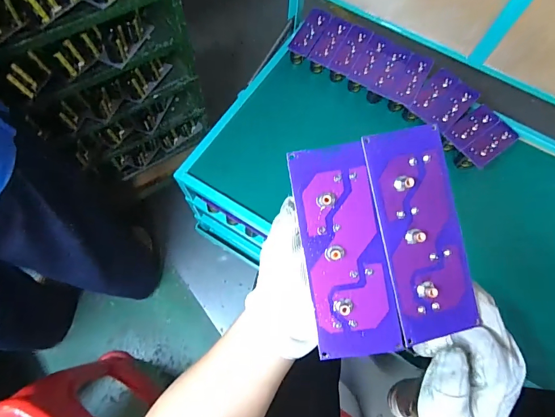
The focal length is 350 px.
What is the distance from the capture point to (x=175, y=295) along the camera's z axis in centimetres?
112.4

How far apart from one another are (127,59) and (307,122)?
1.467 ft

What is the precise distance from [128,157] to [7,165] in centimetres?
60.0

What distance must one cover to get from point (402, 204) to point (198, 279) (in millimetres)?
997

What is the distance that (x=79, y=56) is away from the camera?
0.716 m

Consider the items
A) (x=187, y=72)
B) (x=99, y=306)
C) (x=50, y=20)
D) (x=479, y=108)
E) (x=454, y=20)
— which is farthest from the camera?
(x=99, y=306)

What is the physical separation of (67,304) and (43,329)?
0.097 meters

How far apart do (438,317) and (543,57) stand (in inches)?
27.72

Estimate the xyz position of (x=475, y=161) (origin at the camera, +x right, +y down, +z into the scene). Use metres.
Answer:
(0.424, -0.101, 0.746)

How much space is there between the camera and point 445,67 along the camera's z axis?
2.678 feet

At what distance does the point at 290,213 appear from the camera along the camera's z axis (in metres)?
0.247

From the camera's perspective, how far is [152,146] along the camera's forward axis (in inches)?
41.39

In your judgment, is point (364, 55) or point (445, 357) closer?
point (445, 357)

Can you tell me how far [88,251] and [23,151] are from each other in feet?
1.166

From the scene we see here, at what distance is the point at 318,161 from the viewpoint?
233 millimetres

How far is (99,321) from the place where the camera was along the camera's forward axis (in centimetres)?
109.4

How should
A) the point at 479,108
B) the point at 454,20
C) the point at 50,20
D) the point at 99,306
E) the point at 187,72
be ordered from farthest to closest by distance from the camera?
the point at 99,306
the point at 187,72
the point at 479,108
the point at 454,20
the point at 50,20

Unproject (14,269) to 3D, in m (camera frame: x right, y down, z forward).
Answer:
(-0.563, 0.129, 0.770)

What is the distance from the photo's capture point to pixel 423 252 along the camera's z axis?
230mm

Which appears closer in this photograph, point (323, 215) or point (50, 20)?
point (323, 215)

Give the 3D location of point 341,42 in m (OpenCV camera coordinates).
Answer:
(0.156, -0.404, 0.844)

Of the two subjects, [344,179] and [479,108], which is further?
[479,108]

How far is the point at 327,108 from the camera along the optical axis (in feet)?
3.001
